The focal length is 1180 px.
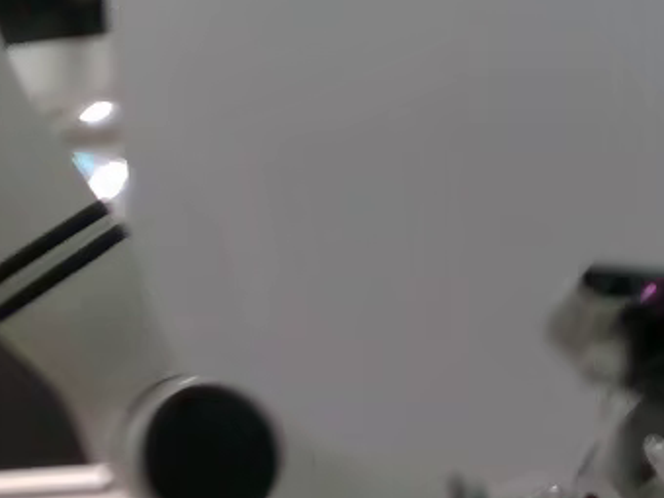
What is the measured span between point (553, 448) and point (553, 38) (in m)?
0.248

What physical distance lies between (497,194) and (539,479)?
6.82 inches

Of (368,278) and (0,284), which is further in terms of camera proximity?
(368,278)

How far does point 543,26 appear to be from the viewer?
2.354 ft

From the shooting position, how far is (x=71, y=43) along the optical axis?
4464 millimetres

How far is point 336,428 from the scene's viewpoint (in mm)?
730

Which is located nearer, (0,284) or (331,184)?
(0,284)

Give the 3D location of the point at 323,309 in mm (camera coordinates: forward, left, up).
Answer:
(734, 5, -38)

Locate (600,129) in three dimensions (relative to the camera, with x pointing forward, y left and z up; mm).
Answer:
(708, -161, 72)

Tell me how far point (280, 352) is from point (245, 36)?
0.202 meters

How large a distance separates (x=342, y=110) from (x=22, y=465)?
13.925 feet

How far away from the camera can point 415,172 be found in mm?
727

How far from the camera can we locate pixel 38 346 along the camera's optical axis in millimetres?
489

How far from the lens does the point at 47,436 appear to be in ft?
15.341

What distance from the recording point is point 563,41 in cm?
71.5

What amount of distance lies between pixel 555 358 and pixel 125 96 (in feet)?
1.045

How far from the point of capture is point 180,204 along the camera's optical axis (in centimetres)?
75.4

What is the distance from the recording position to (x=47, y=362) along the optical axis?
492 mm

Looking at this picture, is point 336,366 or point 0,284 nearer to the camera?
point 0,284

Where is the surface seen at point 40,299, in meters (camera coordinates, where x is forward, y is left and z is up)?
(0.483, 0.118, -0.021)

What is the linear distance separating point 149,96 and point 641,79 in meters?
0.308
